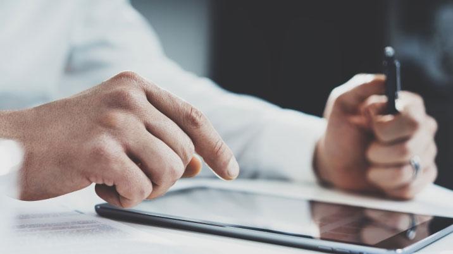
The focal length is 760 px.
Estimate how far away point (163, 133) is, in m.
0.529
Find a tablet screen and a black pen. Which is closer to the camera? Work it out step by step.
Tablet screen: pixel (290, 215), depth: about 56.1 cm
Black pen: pixel (391, 79), depth: about 67.8 cm
Comparison: 56.1 < 67.8
Closer: tablet screen
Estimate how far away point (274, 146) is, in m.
0.822
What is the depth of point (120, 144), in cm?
51.9
